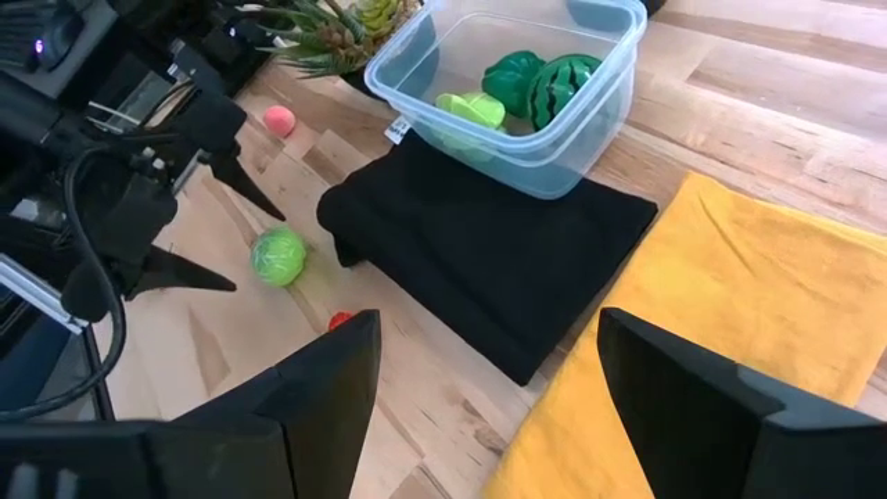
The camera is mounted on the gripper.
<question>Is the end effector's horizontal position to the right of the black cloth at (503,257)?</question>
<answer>No</answer>
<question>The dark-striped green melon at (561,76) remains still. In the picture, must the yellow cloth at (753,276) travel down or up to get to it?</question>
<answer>up</answer>
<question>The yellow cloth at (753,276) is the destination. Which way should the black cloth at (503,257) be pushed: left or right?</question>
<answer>right</answer>
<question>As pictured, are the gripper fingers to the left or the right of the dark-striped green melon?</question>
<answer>left</answer>
